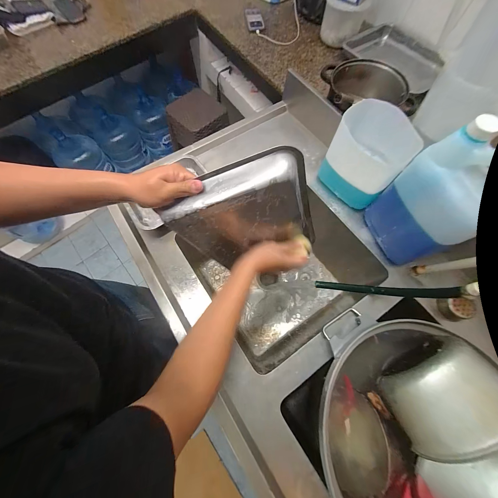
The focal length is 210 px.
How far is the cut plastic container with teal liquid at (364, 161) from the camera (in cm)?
57.6
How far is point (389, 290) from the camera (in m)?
0.505
